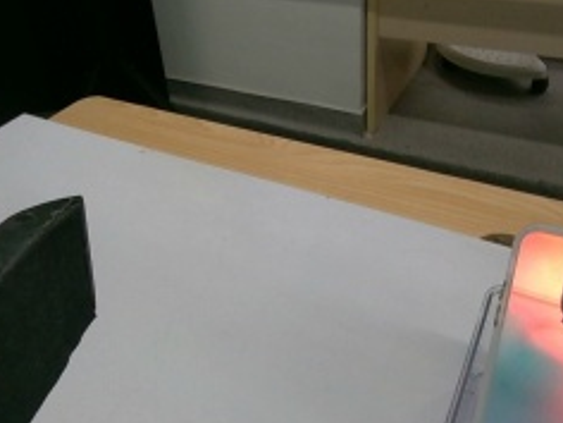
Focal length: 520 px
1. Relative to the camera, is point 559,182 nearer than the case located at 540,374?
no
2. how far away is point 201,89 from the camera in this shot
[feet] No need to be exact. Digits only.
6
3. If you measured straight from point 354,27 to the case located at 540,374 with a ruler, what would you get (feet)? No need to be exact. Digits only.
4
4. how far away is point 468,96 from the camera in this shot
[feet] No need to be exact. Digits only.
6
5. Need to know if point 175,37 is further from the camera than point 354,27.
yes
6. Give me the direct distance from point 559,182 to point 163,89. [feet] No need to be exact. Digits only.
4
